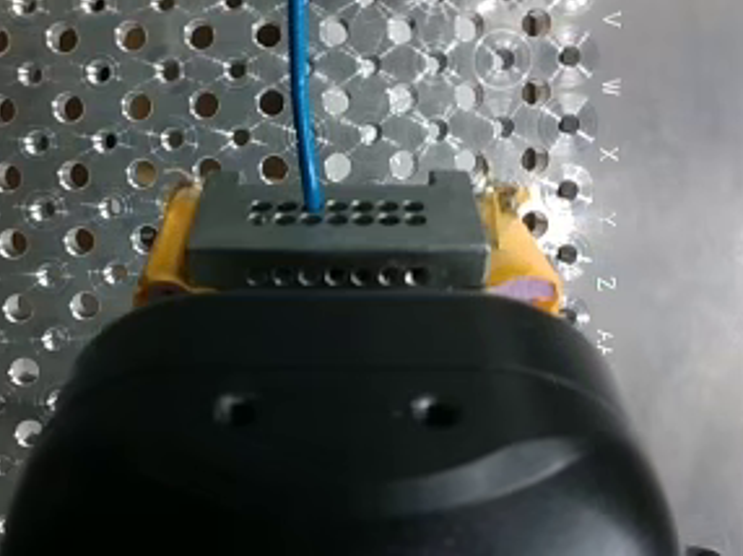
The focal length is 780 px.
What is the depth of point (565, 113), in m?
0.238
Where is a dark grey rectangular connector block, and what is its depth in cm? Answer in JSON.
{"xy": [396, 237], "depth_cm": 10.6}
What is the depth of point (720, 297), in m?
0.248
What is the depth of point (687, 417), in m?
0.253
